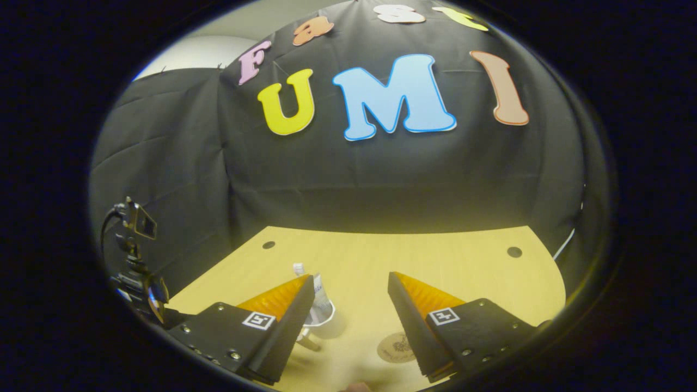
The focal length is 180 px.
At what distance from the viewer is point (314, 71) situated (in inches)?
19.63

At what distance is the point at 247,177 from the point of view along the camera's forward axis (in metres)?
0.833

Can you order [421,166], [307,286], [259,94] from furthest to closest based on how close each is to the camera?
[259,94]
[421,166]
[307,286]

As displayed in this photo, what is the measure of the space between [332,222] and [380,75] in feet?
2.139

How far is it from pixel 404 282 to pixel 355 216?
1.761 feet

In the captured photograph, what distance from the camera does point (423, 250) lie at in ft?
1.539

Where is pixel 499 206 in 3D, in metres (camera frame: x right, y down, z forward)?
(0.487, 0.021, 0.410)

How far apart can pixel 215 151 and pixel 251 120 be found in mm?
347

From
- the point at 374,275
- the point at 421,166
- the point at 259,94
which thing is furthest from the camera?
the point at 259,94

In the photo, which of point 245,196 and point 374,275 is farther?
point 245,196

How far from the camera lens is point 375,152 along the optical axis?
21.14 inches

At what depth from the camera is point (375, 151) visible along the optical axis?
1.751ft

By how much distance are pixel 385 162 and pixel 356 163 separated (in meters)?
0.100

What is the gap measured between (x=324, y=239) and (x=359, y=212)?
174 mm

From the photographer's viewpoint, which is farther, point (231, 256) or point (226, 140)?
point (226, 140)

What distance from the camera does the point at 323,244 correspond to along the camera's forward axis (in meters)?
0.594

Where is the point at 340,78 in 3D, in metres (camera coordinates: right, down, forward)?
(-0.030, -0.492, 0.474)

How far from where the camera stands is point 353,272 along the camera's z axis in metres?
0.437

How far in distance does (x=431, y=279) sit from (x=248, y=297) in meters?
0.487

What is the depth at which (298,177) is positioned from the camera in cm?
70.0

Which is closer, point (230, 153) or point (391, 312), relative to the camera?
point (391, 312)

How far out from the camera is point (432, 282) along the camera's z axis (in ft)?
1.126

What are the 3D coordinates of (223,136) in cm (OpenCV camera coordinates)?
(-77.8, -45.6, 81.3)
